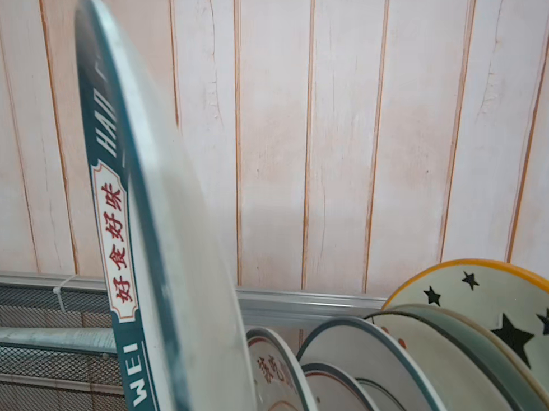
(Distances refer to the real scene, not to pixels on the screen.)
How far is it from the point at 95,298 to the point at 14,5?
312mm

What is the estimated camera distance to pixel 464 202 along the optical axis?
403 millimetres

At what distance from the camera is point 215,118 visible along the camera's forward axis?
413 mm

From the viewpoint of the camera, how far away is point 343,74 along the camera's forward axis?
394 millimetres

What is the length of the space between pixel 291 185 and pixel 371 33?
157 mm

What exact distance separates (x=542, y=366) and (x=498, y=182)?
25.0 cm

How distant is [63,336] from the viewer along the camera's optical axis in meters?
0.33

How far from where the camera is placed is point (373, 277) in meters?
0.43

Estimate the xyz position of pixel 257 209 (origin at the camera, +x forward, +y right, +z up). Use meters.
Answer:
(0.425, -0.021, -0.006)

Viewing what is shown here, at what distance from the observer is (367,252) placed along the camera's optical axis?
42.2cm

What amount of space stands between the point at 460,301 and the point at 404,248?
0.622 feet

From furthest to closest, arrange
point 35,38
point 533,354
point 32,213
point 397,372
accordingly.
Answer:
1. point 32,213
2. point 35,38
3. point 533,354
4. point 397,372

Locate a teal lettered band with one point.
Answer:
(138, 391)

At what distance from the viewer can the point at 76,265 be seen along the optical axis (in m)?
0.46

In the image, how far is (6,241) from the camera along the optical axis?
0.46 m

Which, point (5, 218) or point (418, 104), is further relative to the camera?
point (5, 218)

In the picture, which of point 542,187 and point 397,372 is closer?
point 397,372

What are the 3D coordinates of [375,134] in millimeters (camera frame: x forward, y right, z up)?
(401, 102, 66)
